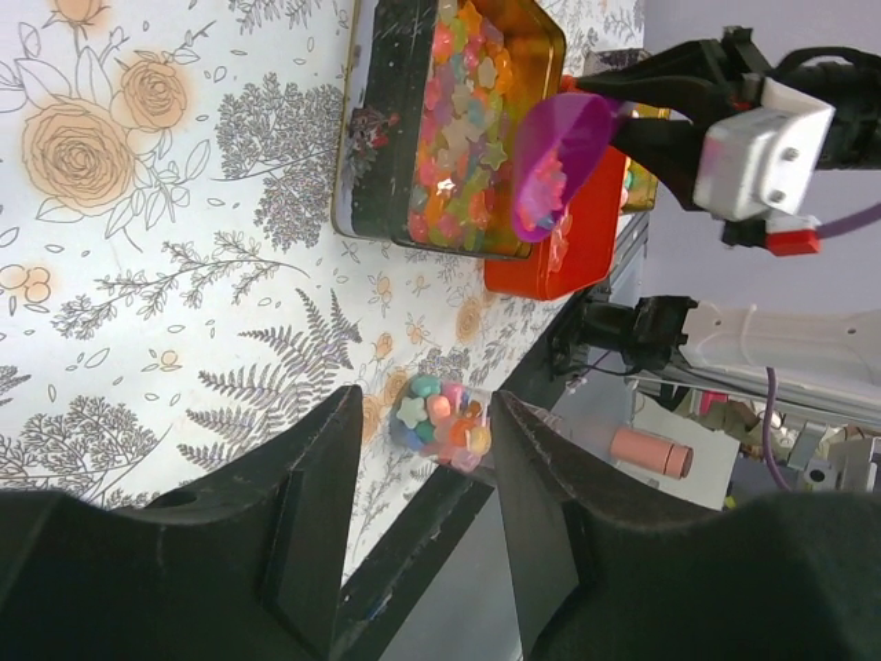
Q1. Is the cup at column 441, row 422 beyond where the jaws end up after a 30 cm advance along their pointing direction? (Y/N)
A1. N.

